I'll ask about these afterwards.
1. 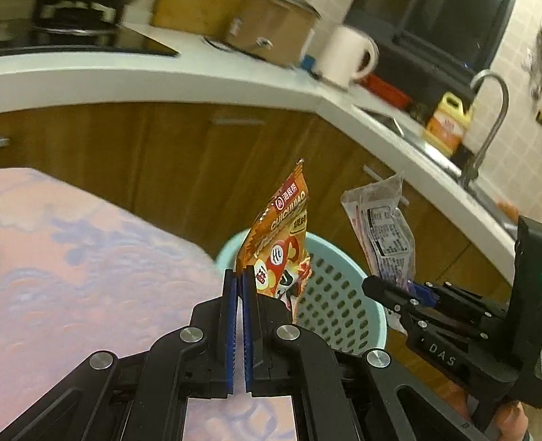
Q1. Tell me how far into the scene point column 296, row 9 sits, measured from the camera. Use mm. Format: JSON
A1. {"result_mm": 684}

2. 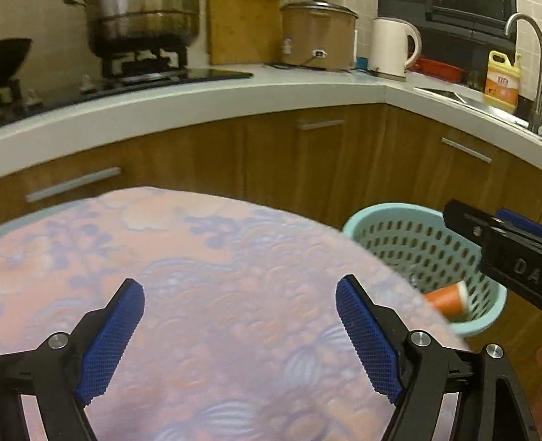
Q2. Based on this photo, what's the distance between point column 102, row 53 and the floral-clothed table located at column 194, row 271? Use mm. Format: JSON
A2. {"result_mm": 561}

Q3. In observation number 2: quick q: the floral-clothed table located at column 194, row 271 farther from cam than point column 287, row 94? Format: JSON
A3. {"result": false}

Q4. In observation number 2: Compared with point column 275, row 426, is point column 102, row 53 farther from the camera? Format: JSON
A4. {"result": true}

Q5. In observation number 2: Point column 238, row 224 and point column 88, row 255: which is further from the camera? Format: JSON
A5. {"result": "point column 238, row 224"}

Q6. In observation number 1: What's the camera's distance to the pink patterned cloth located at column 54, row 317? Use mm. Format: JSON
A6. {"result_mm": 163}

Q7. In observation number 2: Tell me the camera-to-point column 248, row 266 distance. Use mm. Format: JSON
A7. {"result_mm": 249}

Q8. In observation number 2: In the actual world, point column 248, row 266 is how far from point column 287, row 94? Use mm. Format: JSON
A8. {"result_mm": 365}

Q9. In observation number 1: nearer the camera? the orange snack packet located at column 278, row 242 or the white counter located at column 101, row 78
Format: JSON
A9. {"result": "orange snack packet"}

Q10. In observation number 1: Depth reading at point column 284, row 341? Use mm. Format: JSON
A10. {"result_mm": 76}

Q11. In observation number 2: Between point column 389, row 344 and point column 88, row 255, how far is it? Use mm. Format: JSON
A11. {"result_mm": 260}

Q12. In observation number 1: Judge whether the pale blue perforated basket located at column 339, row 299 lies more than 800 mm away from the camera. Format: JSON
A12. {"result": false}

